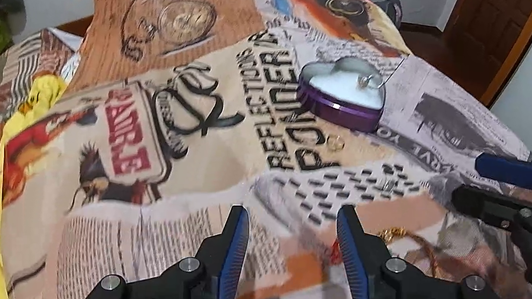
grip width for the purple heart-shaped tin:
9.5 centimeters
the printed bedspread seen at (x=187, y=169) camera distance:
23.6 centimeters
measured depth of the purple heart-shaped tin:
28.5 centimeters
